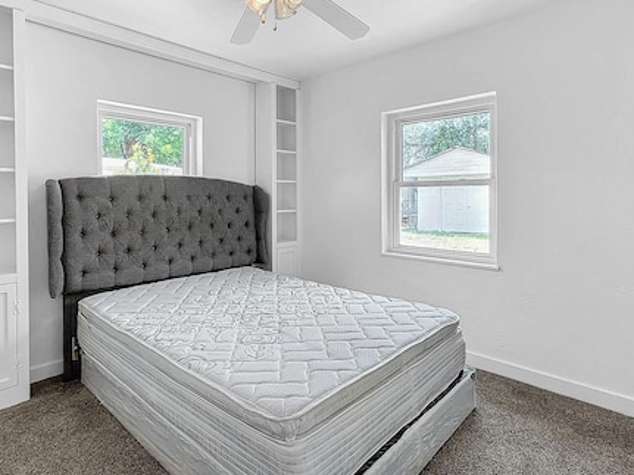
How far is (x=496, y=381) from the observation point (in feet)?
9.26

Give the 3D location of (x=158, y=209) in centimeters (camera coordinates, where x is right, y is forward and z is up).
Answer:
(-118, 294, 21)

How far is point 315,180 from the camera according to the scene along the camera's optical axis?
3.86 meters

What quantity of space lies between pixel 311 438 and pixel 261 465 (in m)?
0.18

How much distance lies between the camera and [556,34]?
246 centimetres

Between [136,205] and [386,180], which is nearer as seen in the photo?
[136,205]

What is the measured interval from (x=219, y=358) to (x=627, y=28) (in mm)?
2663

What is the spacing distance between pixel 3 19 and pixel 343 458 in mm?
2902

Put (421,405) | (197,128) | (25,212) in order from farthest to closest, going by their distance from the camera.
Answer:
(197,128), (25,212), (421,405)

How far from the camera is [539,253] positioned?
2696 mm

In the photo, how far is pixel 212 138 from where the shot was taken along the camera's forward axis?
3458 mm

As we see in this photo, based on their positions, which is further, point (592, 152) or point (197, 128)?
point (197, 128)

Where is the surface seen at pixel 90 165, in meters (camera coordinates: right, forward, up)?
(-1.58, 2.71, 0.51)

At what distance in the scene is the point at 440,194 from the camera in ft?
10.5

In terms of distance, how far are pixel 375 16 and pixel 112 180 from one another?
2.03m

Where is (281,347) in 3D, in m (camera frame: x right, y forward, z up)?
(-0.16, 1.77, -0.45)

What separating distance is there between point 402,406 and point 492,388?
1.22 m

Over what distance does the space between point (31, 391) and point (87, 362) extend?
39 cm

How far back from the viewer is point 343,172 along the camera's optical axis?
3.64 m

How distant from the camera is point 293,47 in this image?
298cm

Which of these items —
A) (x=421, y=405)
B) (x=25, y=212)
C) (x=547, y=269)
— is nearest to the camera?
(x=421, y=405)

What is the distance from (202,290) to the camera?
8.83 feet

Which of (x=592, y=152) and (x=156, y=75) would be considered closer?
(x=592, y=152)
